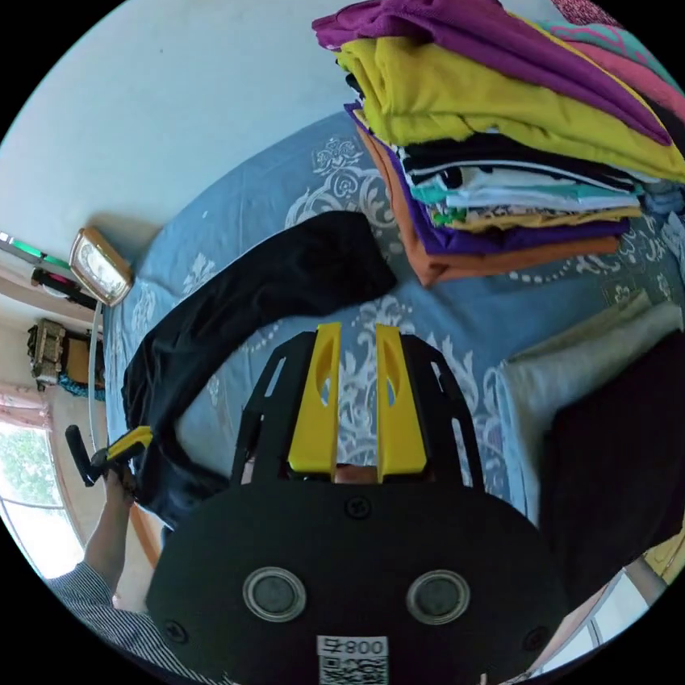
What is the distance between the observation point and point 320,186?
37.4 cm

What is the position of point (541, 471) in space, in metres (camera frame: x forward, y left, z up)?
(0.139, -0.182, -0.124)

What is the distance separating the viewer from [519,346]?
0.704 feet

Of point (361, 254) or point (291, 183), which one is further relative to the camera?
point (291, 183)

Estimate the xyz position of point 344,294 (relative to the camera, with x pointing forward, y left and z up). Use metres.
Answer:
(0.294, -0.003, 0.062)

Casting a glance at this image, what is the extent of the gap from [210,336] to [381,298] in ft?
1.101

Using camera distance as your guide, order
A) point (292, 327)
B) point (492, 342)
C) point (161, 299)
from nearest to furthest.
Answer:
point (492, 342) → point (292, 327) → point (161, 299)

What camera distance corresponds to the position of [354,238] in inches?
11.47

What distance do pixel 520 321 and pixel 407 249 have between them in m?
0.162

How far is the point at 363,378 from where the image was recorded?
0.941 feet

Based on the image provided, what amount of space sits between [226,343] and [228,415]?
134 millimetres

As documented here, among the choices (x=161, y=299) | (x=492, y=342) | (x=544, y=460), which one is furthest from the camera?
(x=161, y=299)

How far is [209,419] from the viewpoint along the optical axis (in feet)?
1.330

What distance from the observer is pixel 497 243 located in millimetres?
184

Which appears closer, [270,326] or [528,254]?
[528,254]

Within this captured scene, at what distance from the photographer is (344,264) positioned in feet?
0.957

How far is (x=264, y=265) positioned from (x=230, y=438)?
1.031ft

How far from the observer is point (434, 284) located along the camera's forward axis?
0.267 meters

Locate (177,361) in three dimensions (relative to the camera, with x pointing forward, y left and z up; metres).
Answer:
(0.459, 0.391, -0.046)

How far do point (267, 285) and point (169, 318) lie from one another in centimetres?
36.4

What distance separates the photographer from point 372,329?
0.956 feet

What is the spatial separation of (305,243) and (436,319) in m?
0.219

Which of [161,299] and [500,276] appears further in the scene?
[161,299]
